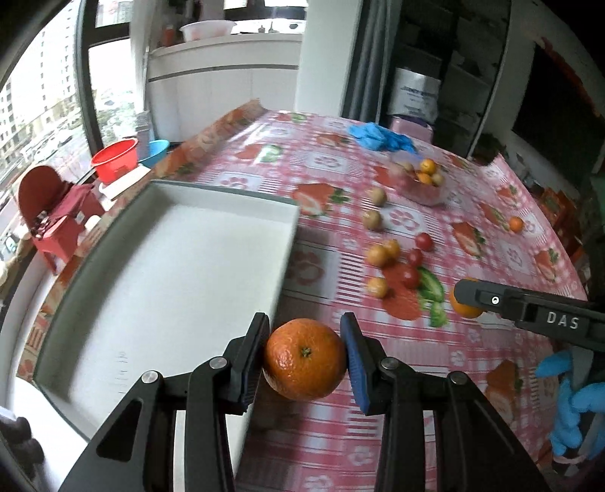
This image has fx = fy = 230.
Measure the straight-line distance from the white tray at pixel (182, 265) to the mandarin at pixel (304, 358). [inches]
Approximately 7.2 inches

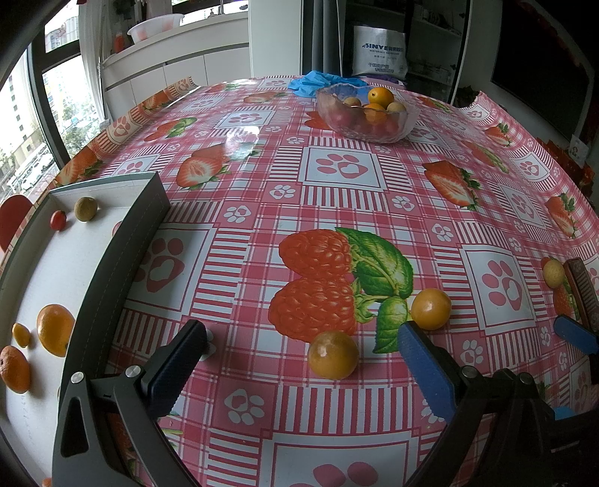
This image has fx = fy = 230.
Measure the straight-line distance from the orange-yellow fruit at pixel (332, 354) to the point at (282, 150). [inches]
Approximately 7.8 inches

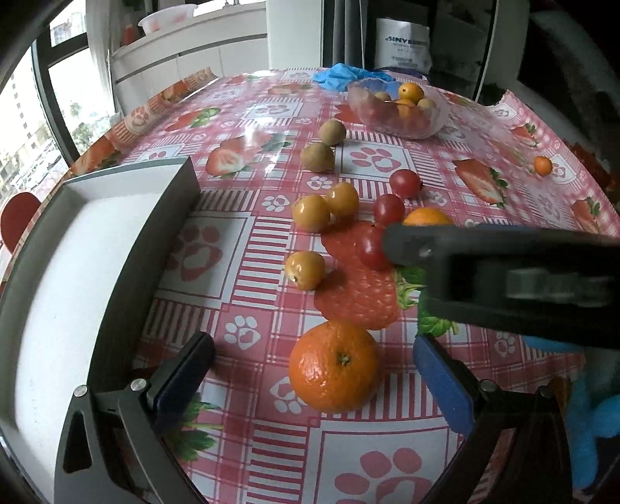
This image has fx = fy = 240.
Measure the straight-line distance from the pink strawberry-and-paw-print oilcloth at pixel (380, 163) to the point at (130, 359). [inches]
Approximately 9.6 inches

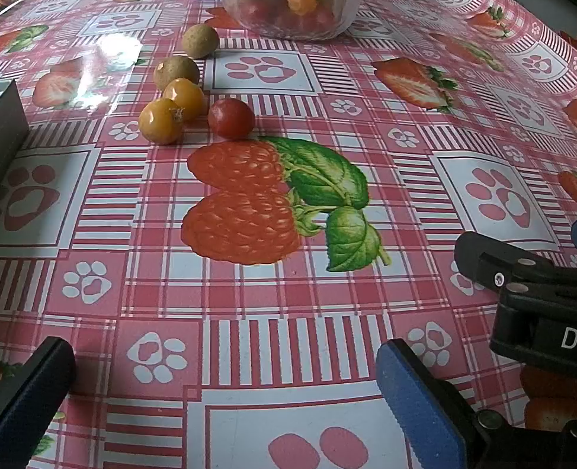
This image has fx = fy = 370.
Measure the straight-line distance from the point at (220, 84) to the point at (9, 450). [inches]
Approximately 8.7 inches

